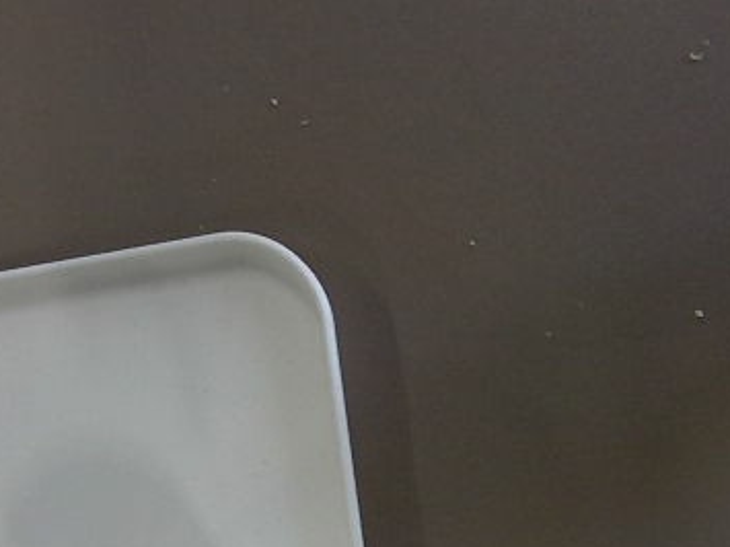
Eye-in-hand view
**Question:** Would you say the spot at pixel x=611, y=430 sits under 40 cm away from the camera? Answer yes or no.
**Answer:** yes

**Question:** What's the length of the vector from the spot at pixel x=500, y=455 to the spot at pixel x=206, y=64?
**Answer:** 166 mm

